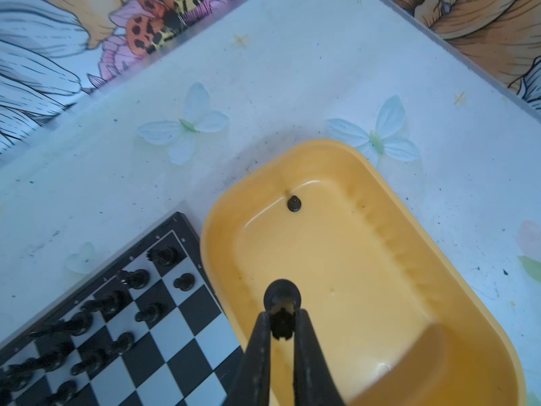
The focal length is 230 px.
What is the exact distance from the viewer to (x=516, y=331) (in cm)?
20.9

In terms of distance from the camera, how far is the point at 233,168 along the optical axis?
0.925 ft

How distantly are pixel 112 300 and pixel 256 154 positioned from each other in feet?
0.667

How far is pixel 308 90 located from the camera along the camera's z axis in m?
0.300

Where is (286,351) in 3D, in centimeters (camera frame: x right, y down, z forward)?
(1.6, 13.3, 22.4)

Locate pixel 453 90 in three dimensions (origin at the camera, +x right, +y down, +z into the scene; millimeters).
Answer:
(238, -136, 278)

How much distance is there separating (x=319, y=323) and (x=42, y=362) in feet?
0.828

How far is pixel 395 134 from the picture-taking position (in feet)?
0.889

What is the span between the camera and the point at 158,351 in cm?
22.5

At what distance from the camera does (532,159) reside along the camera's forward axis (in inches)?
9.67

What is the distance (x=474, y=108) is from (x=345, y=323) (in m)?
0.291

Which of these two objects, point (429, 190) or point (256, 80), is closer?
point (429, 190)

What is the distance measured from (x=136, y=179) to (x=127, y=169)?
0.019 metres

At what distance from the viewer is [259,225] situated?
255mm

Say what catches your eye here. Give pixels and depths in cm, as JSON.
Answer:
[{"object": "yellow tray", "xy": [363, 291], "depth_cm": 22.8}]

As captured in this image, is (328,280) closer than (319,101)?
Yes

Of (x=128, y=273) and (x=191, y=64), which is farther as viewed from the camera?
(x=191, y=64)

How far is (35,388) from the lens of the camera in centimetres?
22.9
